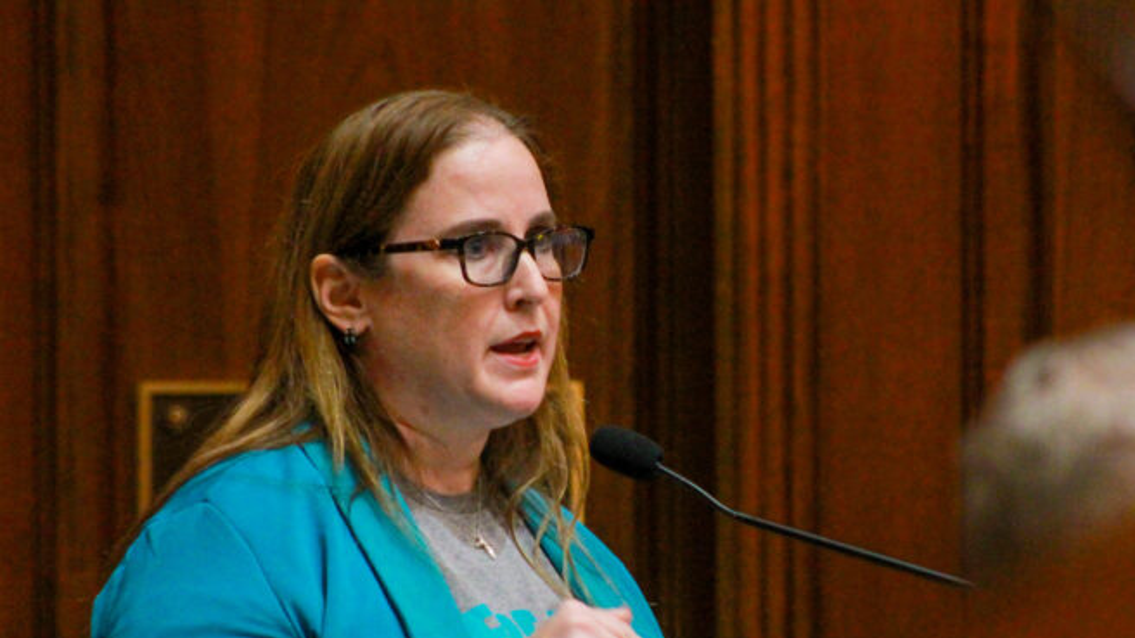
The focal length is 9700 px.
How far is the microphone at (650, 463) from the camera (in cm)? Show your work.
Edge pixels: (599, 427), (957, 588)
Real size parallel to the image plane ~ 30.5 cm
Size in the image = sqrt((957 - 599)**2 + (588 - 427)**2) = 393 px
Depth = focal length * real size / size in the image = 9700 * 30.5 / 393 = 752.8 cm
